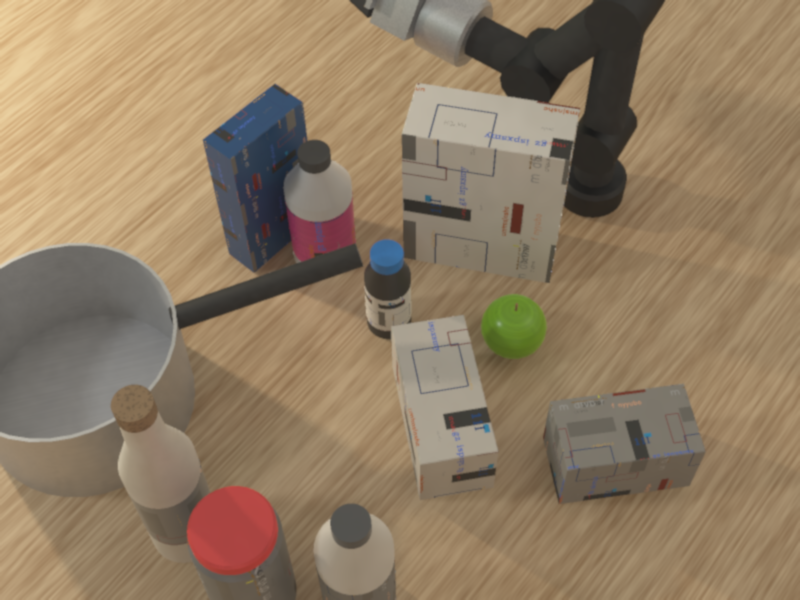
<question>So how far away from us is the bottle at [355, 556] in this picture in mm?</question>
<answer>From the lens, the bottle at [355, 556] is about 834 millimeters away.</answer>
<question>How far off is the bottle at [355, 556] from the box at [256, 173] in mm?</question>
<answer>The real-world distance between the box at [256, 173] and the bottle at [355, 556] is approximately 384 millimeters.</answer>
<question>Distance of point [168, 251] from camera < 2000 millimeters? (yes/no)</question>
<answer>Yes.</answer>
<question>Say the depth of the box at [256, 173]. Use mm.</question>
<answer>Along the camera's viewing axis, the box at [256, 173] is 1047 millimeters out.</answer>
